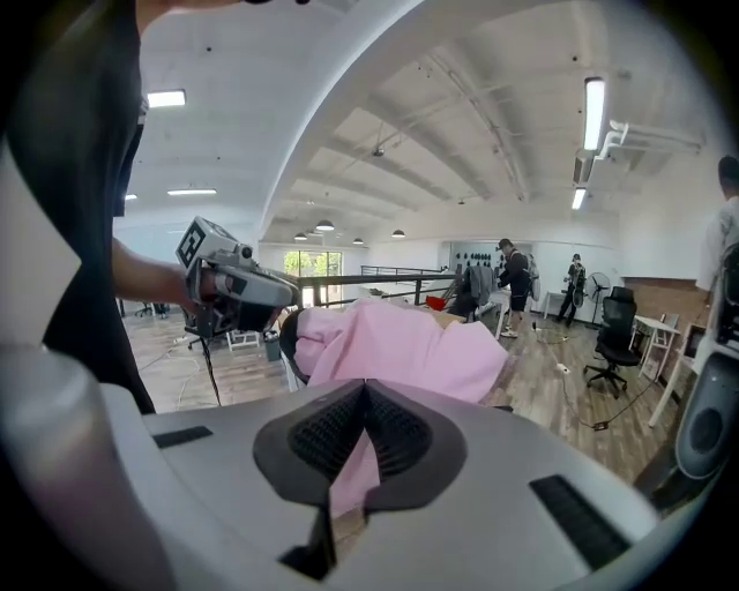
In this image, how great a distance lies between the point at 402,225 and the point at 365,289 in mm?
2963

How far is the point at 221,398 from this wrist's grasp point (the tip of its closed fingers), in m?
1.919

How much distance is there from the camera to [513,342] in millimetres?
2390

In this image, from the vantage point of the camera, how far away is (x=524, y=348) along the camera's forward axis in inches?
84.59

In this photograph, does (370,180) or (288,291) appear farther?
(370,180)

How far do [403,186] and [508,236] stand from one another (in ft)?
11.869

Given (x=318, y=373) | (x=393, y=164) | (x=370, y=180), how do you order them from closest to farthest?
(x=318, y=373) < (x=393, y=164) < (x=370, y=180)

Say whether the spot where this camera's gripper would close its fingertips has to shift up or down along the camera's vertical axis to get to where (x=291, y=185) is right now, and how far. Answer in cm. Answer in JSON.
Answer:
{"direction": "up", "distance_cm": 148.2}

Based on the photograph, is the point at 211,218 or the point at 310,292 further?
the point at 211,218

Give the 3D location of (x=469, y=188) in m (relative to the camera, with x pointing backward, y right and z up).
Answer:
(-4.363, 3.048, 3.203)

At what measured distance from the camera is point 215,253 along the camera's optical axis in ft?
0.616

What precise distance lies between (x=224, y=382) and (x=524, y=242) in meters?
7.098

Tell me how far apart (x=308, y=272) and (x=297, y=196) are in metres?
2.599

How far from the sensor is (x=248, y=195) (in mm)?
4227

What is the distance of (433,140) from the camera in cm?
265.5

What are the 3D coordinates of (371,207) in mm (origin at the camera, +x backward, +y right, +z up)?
(-6055, 120, 3244)

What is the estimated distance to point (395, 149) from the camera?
10.433 feet

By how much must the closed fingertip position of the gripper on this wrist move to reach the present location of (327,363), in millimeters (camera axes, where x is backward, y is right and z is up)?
(-44, -30, -8)

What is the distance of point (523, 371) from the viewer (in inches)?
64.06

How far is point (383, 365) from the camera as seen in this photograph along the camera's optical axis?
0.146 metres

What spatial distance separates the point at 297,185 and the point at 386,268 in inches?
164.72

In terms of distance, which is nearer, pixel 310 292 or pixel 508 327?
pixel 310 292

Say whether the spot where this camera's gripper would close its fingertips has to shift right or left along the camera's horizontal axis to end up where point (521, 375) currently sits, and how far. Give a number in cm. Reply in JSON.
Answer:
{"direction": "right", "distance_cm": 180.6}

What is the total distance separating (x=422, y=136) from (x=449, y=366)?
397.5 centimetres

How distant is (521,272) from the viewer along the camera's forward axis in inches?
85.88

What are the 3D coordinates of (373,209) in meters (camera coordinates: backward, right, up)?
(-6.165, 0.208, 3.207)

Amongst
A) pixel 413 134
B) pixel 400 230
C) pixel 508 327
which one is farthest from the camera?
pixel 400 230
